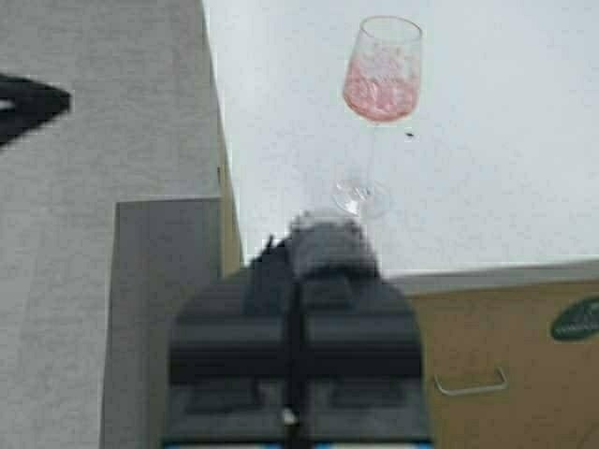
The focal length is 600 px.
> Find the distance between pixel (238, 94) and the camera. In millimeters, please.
Depth: 874 mm.
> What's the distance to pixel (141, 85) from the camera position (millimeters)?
Somewhere near 2463 mm.
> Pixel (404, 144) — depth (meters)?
About 0.817 m from the camera.
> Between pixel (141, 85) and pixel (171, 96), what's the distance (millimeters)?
Roughly 155 mm.
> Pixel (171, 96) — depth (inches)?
95.0 in, roughly.
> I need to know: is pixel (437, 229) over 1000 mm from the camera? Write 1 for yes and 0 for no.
0
